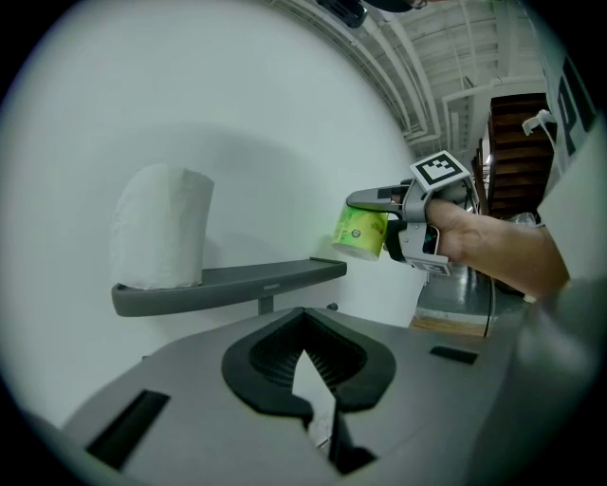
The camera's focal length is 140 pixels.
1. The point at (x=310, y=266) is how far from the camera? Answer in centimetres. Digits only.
20.6
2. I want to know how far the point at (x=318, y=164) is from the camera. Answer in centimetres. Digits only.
31.3
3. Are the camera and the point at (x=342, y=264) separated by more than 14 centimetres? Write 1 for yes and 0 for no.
1
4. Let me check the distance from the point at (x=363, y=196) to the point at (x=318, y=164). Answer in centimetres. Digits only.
15.8
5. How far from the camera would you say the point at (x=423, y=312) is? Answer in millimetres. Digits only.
1192
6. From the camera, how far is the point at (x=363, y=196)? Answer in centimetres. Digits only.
21.6
